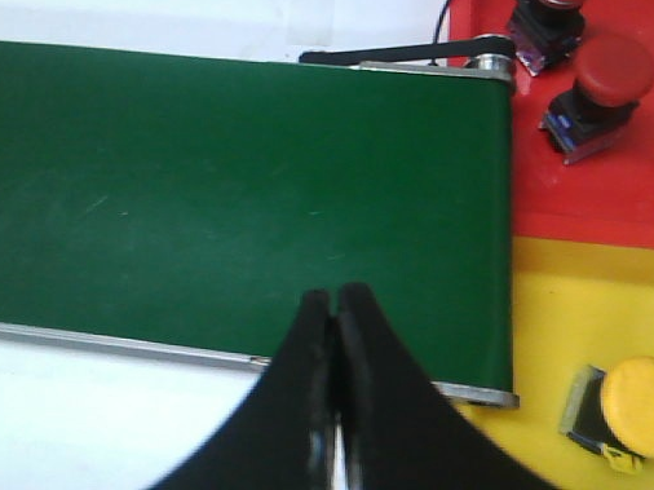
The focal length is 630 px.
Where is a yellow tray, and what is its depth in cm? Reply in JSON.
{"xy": [600, 305], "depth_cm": 33.9}
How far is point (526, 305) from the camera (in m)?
0.341
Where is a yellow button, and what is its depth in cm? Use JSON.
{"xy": [652, 409], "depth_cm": 25.0}
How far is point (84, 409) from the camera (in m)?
0.334
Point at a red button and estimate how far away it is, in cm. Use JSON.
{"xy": [614, 66], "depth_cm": 31.1}
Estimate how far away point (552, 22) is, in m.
0.360
